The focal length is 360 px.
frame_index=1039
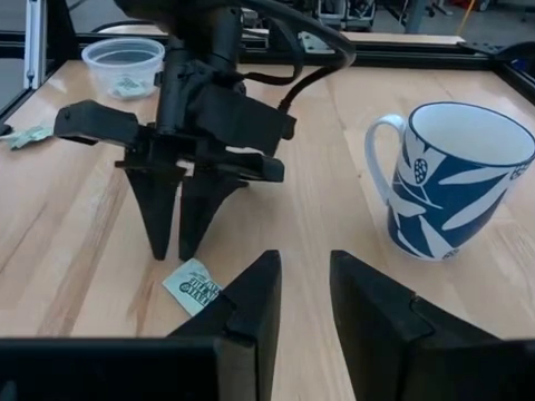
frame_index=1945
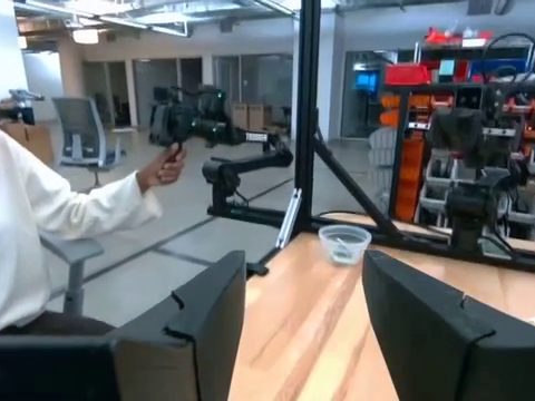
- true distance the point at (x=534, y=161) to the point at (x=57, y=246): 2167 mm
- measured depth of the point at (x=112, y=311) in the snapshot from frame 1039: 248 mm
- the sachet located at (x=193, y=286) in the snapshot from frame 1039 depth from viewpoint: 266 mm
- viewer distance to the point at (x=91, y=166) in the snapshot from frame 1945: 3332 mm
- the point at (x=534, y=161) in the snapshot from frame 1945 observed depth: 1857 mm
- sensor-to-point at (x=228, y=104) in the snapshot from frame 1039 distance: 230 mm
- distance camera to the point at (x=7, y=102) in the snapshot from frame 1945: 4875 mm
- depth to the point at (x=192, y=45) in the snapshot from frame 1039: 253 mm
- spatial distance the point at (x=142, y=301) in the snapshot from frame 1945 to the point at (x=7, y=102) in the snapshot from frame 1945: 4444 mm
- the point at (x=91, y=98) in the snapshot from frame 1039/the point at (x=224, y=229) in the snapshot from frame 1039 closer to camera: The point at (x=224, y=229) in the snapshot from frame 1039
